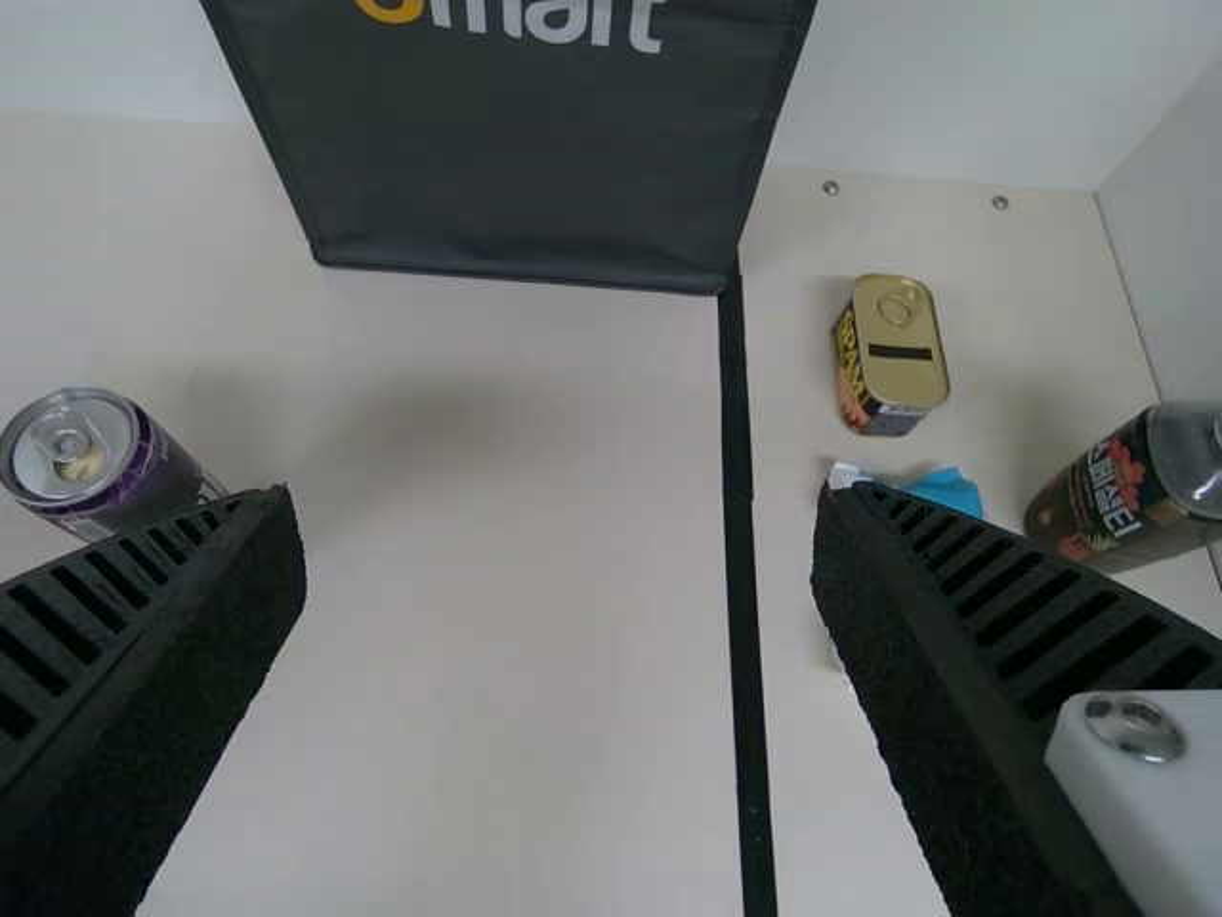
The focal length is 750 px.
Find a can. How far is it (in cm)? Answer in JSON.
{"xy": [113, 465], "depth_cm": 29.8}
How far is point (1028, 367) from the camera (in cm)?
53.1
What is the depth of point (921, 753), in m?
0.079
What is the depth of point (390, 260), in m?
0.517
